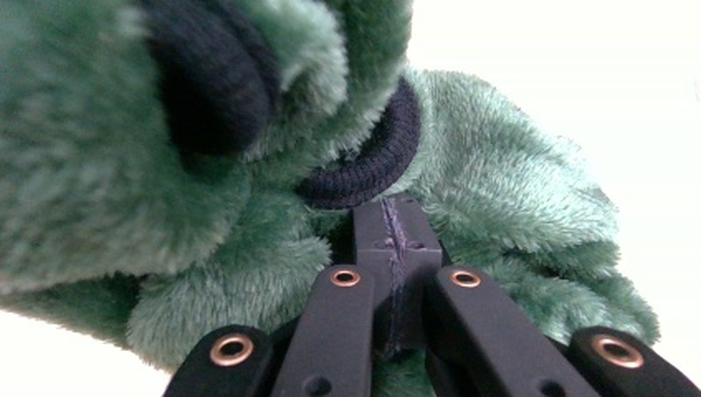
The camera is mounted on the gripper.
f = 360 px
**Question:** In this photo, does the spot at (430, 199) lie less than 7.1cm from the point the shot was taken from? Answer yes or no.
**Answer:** no

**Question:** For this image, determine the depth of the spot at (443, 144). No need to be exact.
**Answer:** The spot at (443, 144) is at a depth of 11cm.

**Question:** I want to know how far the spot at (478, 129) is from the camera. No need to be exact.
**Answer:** Measured from the camera, the spot at (478, 129) is 11cm away.

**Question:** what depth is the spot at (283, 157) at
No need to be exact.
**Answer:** The spot at (283, 157) is at a depth of 9cm.

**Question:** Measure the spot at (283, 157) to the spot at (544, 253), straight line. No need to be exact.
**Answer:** The direct distance between the spot at (283, 157) and the spot at (544, 253) works out to 7cm.

